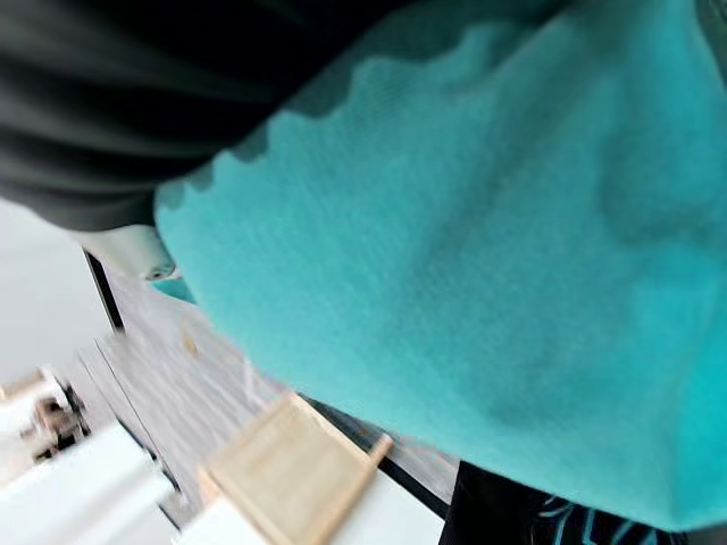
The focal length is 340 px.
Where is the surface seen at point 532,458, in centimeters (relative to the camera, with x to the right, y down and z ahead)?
(3.5, 3.4, 6.8)

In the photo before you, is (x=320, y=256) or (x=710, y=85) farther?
(x=320, y=256)

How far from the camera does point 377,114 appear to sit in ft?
0.22

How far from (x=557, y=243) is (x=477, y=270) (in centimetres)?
1.7

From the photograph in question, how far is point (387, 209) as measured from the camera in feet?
0.23

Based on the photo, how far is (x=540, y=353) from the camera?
0.234ft

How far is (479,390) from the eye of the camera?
0.07 m

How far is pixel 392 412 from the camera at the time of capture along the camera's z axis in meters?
0.08

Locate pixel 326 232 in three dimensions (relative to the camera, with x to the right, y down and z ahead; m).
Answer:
(-0.006, -0.011, 0.073)

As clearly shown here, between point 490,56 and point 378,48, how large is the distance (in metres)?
0.02

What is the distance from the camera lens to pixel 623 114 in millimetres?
62

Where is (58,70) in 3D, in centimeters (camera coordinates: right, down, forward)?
(-4.0, -2.9, 4.5)

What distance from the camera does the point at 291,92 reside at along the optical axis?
6.5 centimetres

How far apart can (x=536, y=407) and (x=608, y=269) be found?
32 mm

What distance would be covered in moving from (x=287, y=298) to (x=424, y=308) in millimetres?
33

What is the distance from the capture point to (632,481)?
7.0 centimetres

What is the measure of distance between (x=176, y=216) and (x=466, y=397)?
0.07 meters

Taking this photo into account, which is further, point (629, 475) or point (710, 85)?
point (629, 475)

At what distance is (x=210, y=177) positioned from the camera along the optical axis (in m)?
0.07

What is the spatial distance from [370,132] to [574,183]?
0.04 m
